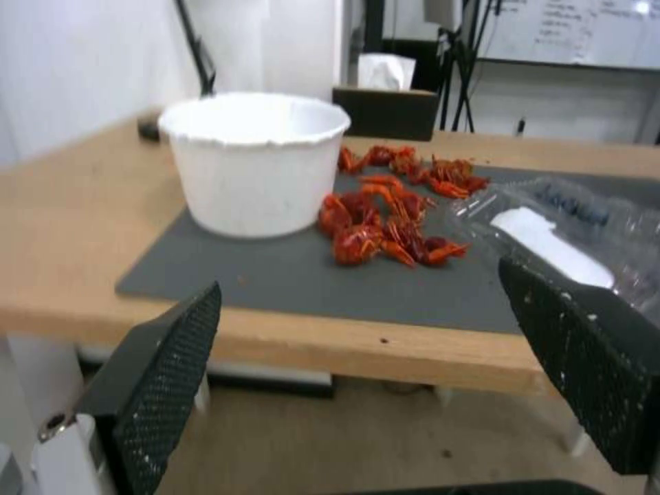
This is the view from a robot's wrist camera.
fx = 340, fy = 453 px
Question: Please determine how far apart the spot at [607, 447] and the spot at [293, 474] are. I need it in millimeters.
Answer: 1080 mm.

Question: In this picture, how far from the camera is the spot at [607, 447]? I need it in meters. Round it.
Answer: 0.07 m.

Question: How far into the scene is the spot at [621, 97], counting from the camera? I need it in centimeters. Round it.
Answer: 255 cm.

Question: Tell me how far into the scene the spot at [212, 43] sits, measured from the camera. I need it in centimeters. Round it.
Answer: 83 cm.

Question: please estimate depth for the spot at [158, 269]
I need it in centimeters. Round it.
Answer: 34 cm.

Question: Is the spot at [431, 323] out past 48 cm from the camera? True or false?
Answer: False.

